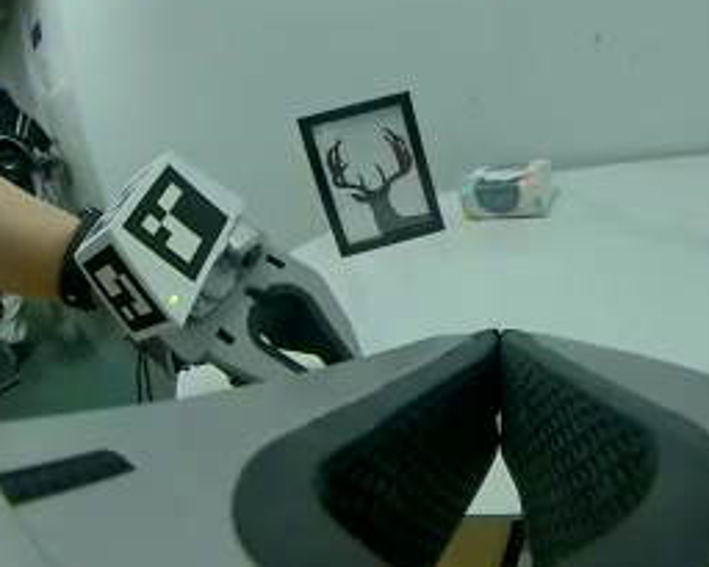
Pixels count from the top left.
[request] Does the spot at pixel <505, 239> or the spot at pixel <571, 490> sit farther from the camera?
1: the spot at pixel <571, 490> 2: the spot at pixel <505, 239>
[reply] 2
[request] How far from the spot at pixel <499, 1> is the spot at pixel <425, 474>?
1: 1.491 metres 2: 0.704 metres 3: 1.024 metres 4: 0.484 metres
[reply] 2
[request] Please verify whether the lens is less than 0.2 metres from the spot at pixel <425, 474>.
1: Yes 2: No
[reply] 1
